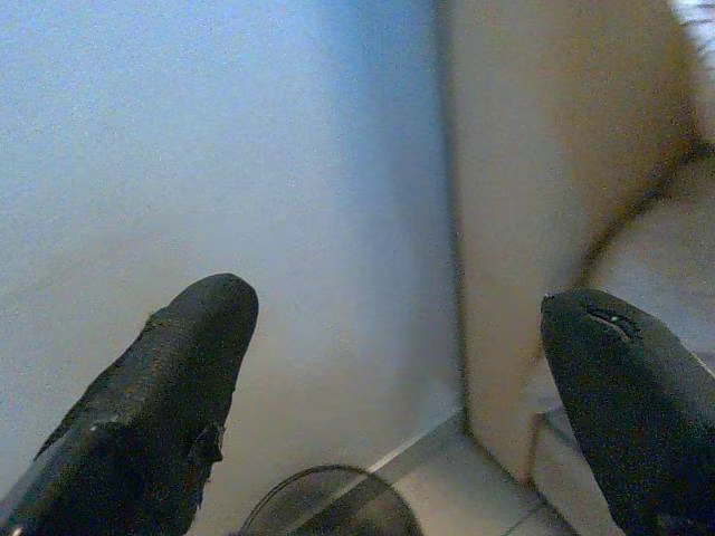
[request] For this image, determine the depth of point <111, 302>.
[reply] Roughly 37.3 cm
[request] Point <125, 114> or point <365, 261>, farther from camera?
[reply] Point <365, 261>
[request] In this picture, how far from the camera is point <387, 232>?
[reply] Roughly 50.3 cm
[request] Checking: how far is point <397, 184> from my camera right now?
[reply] Roughly 47.2 cm
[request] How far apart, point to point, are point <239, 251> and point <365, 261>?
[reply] Roughly 14.8 cm
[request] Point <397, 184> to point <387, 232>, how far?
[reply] Roughly 5.6 cm
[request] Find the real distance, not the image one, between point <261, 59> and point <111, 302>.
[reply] Roughly 22.4 cm
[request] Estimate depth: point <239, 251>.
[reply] Roughly 41.7 cm
